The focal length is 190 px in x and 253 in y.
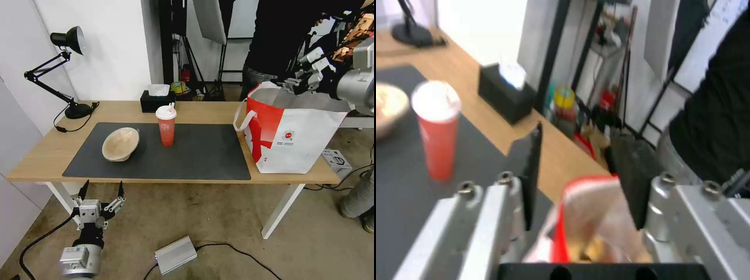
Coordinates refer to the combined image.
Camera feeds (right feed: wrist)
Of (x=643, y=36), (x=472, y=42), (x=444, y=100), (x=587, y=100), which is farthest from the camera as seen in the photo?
(x=643, y=36)

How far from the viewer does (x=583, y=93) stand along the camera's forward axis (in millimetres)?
1834

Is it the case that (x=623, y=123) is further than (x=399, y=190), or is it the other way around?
(x=623, y=123)

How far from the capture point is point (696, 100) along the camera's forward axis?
77.8 cm

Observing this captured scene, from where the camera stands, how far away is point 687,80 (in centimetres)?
221.1

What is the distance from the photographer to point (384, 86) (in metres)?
0.536

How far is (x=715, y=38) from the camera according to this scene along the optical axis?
1.966 m

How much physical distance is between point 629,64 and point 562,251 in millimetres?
2393

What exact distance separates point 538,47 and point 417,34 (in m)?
0.529

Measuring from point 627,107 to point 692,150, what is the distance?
2080mm

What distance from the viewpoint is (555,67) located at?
1.081 meters

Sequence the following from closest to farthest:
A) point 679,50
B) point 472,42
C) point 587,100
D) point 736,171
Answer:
1. point 736,171
2. point 472,42
3. point 679,50
4. point 587,100

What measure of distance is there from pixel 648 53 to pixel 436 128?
1675 mm

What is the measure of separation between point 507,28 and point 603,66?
3.899 ft

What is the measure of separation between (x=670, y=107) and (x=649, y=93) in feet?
1.002

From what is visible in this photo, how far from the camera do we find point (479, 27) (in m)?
0.863

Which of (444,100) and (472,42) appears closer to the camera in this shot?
(444,100)

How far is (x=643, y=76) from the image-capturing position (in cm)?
254.0

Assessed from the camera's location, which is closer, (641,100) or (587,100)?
(587,100)

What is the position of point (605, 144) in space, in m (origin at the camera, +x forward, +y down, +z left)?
(2.098, 0.045, -0.471)

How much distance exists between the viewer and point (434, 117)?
394 mm

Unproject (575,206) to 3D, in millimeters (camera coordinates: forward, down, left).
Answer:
(315, 84, -20)

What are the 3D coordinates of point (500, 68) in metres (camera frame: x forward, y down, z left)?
(0.729, -0.206, 0.241)
